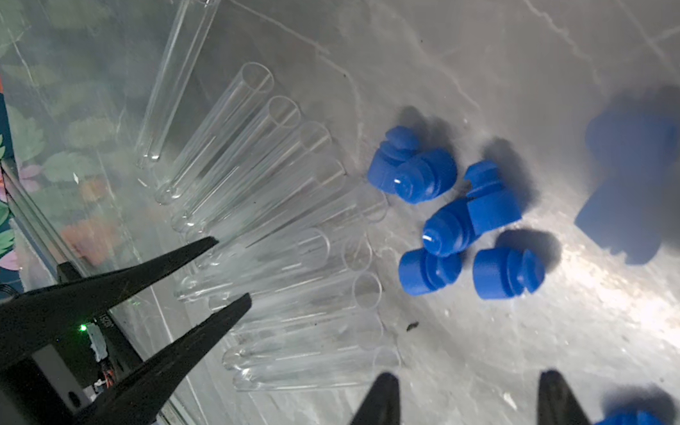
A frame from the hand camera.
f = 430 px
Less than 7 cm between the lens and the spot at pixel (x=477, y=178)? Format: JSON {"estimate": false}
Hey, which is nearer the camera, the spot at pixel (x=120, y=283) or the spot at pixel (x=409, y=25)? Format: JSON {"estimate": "spot at pixel (x=409, y=25)"}
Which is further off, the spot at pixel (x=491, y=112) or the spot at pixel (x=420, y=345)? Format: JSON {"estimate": "spot at pixel (x=420, y=345)"}
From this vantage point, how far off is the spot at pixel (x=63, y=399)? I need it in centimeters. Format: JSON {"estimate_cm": 21.0}
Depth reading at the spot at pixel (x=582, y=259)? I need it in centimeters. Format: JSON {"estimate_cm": 11.9}
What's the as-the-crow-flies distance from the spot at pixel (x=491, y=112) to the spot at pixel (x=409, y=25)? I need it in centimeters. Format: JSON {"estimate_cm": 4.2}
